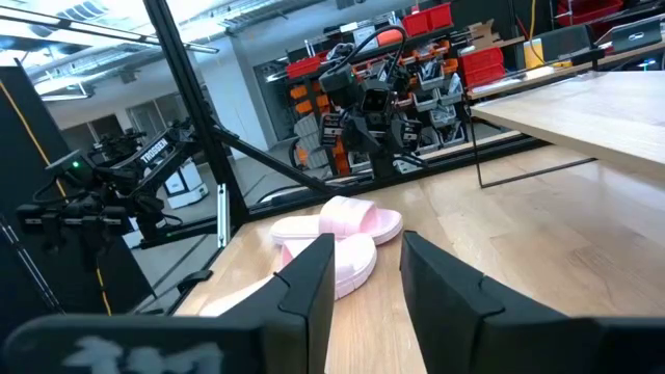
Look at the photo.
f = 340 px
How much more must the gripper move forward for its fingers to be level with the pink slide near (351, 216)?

Approximately 384 millimetres.

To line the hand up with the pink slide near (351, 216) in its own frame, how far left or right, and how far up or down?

17 millimetres to the right, 170 millimetres down.

